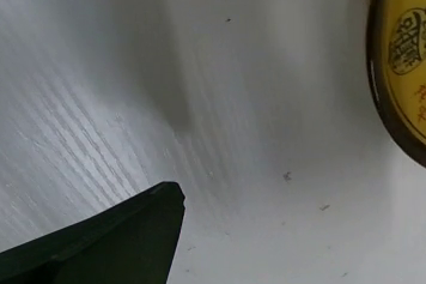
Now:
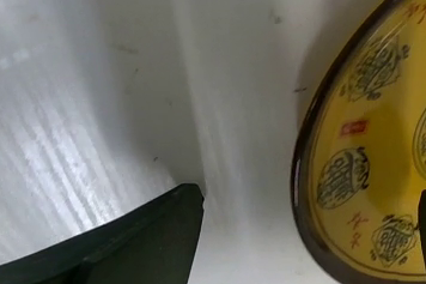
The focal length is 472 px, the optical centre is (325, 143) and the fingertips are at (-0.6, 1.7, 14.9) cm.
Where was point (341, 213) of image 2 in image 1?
[409, 82]
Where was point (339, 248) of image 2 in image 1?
[407, 119]
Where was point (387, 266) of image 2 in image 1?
out of view
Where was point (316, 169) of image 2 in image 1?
[387, 28]
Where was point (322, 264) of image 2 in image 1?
[392, 132]
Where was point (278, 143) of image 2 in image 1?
[349, 1]
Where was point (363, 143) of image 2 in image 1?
out of view
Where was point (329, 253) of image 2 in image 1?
[399, 122]
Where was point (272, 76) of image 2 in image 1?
out of view
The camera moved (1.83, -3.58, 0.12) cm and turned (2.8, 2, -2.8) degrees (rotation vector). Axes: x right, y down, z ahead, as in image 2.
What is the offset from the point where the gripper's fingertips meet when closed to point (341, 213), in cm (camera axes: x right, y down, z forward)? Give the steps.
Match in image 1: (409, 82)
Lens distortion: small
With the camera's turn undone = (409, 82) rotated by (-2.8, -2, 2.8) degrees = (394, 109)
Shift in y = 109 - 213 = -104 px
Pixels from centre = 109 - 143 = -34 px
Depth = (focal length * move down - pixels from centre * move ahead) / shift = (472 * (-3.58) - (-34) * 0.12) / (-104) = (-1689.76 - (-4.08)) / (-104) = -1685.68 / (-104) = 16.2 cm
Right of the camera = (x - centre x) * depth / focal length = (341 - 325) * 16.2 / 472 = 0.5 cm
Down from the camera = (y - centre y) * depth / focal length = (213 - 143) * 16.2 / 472 = 2.4 cm
Offset = (right, down, depth) - fingertips = (0.5, 2.4, 16.2) - (-0.6, 1.7, 14.9) = (1.1, 0.7, 1.3) cm
Between the fingers? maybe
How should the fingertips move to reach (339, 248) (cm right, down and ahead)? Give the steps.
Match in image 1: (407, 119)
Lens distortion: small
With the camera's turn undone = (407, 119) rotated by (-2.8, -2, 2.8) degrees = (391, 146)
Shift in y = 146 - 248 = -102 px
Pixels from centre = 146 - 143 = 3 px
Depth = (focal length * move down - pixels from centre * move ahead) / shift = (472 * (-3.58) - 3 * 0.12) / (-102) = (-1689.76 - 0.36) / (-102) = -1690.12 / (-102) = 16.6 cm
Right of the camera = (x - centre x) * depth / focal length = (339 - 325) * 16.6 / 472 = 0.5 cm
Down from the camera = (y - centre y) * depth / focal length = (248 - 143) * 16.6 / 472 = 3.7 cm
Offset = (right, down, depth) - fingertips = (0.5, 3.7, 16.6) - (-0.6, 1.7, 14.9) = (1.1, 2.0, 1.7) cm
Between the fingers? no
